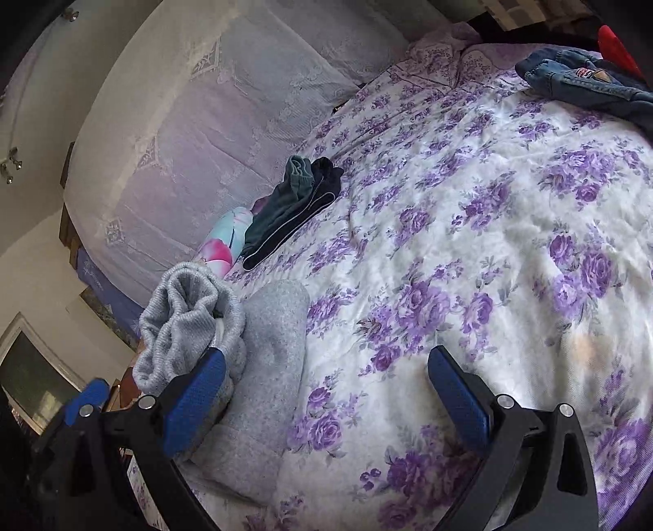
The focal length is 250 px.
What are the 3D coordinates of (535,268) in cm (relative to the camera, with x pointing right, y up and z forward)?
(10.3, 0.5, 9.3)

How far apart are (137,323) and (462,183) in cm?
182.8

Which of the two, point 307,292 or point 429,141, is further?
point 429,141

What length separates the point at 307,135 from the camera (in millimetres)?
701

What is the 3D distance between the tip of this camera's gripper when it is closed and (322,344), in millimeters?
55

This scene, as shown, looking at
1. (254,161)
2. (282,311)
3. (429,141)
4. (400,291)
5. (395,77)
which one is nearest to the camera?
(400,291)

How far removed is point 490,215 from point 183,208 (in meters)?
1.047

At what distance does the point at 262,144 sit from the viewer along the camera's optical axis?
0.743 m

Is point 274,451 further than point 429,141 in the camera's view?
No

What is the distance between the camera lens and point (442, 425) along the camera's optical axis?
8.6 centimetres

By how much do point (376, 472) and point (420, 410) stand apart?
37 mm

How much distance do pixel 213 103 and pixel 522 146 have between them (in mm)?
907

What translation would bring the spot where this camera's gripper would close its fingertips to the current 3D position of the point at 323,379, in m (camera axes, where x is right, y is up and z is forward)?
(-0.004, -0.030, 0.026)

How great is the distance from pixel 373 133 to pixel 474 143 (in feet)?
1.295

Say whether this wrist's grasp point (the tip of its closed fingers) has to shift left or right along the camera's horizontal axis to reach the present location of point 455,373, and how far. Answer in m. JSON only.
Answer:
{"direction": "right", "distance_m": 0.048}

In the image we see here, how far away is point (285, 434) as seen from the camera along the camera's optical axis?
0.130 meters

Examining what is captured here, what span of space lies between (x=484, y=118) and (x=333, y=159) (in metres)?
0.453

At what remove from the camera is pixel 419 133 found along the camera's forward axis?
0.366m

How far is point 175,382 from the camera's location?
0.076 meters

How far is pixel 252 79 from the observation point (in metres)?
0.589

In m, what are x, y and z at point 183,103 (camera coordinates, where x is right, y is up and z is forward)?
(-0.531, 0.642, 0.644)

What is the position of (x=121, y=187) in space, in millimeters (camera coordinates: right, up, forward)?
(-930, 407, 786)

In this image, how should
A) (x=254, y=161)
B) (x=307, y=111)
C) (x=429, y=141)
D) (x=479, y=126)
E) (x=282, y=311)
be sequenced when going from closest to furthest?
(x=282, y=311)
(x=479, y=126)
(x=429, y=141)
(x=307, y=111)
(x=254, y=161)

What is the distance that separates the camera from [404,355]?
0.130m

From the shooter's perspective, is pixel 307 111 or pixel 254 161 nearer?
pixel 307 111

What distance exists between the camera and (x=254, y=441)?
11.3 centimetres

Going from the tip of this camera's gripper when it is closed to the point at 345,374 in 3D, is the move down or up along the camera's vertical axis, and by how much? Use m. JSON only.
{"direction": "down", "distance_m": 0.023}
